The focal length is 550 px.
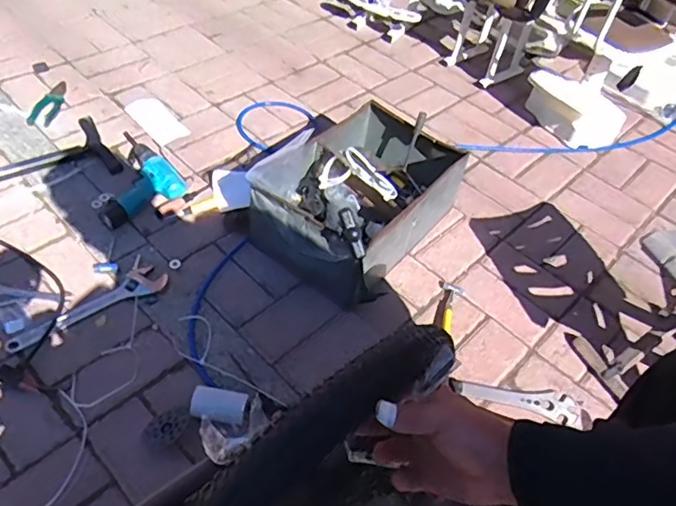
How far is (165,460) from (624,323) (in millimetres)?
904

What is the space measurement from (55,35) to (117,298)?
0.956 m

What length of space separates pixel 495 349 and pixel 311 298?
366mm

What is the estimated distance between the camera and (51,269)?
1.040m

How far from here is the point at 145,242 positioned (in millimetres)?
1114

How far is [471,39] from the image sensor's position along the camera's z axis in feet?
5.886

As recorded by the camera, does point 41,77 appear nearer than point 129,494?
No

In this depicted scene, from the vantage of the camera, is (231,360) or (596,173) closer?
(231,360)

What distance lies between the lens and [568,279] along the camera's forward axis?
1179mm

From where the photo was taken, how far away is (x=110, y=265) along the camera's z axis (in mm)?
1064

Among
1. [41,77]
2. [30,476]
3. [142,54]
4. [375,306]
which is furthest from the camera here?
[142,54]

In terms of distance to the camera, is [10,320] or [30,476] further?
[10,320]

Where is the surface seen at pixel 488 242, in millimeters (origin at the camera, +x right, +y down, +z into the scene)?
(334, -24, 1223)

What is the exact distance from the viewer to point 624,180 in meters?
1.411

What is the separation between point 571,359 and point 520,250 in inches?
10.61

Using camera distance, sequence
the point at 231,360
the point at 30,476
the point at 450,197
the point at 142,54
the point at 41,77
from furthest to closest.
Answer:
the point at 142,54 → the point at 41,77 → the point at 450,197 → the point at 231,360 → the point at 30,476

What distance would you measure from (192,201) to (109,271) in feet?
0.762

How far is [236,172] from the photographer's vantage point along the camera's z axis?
4.124 ft

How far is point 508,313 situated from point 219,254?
594mm

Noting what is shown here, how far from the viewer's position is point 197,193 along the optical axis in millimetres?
1205

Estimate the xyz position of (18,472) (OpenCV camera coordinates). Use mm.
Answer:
(-466, 320, 803)

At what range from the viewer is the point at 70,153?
122.8 cm

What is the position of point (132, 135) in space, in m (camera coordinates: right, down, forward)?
(-0.490, -0.281, 1.311)
